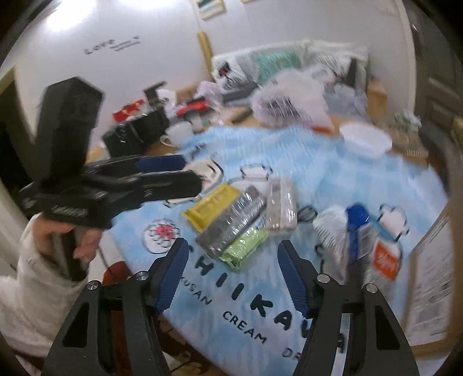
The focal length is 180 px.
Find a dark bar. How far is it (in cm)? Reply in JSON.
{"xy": [231, 225], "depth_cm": 24.7}
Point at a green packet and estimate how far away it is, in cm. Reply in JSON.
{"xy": [246, 246], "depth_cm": 22.1}
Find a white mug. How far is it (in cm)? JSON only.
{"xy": [179, 133], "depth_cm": 49.6}
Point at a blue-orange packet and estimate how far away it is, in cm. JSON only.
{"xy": [378, 251], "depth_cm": 14.2}
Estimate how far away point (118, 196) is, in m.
0.096
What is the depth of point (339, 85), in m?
0.990
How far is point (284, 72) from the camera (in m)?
0.368
